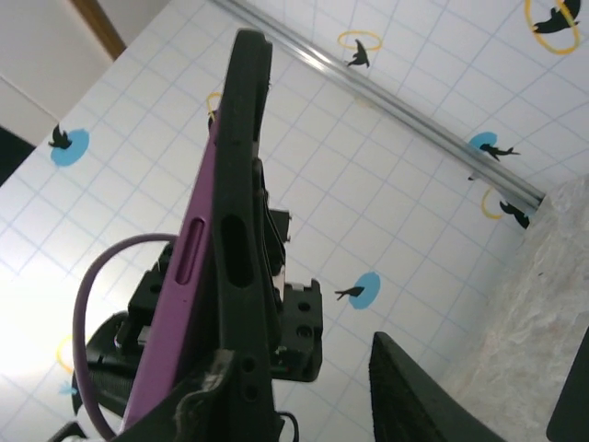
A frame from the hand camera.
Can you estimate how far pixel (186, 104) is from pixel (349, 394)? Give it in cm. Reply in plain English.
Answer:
Pixel (349, 394) and pixel (186, 104) sit about 69.7 cm from each other.
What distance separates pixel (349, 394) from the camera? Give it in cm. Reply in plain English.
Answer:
The camera depth at pixel (349, 394) is 69.8 cm.
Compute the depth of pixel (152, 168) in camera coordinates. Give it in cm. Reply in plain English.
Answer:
Along the camera's viewing axis, pixel (152, 168) is 76.5 cm out.
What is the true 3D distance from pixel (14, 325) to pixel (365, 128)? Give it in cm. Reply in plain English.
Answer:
Pixel (14, 325) and pixel (365, 128) are 82.5 cm apart.
